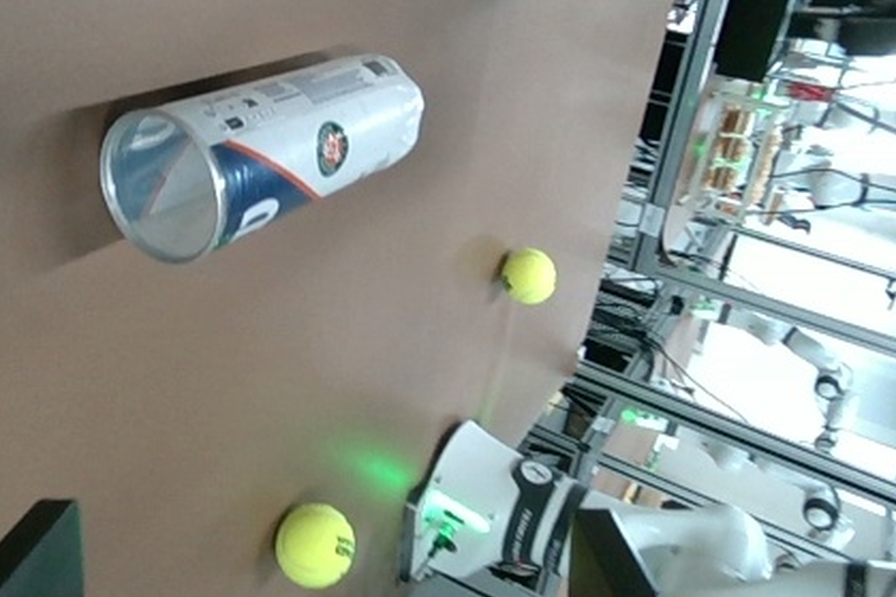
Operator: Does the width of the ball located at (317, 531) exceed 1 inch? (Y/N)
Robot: Y
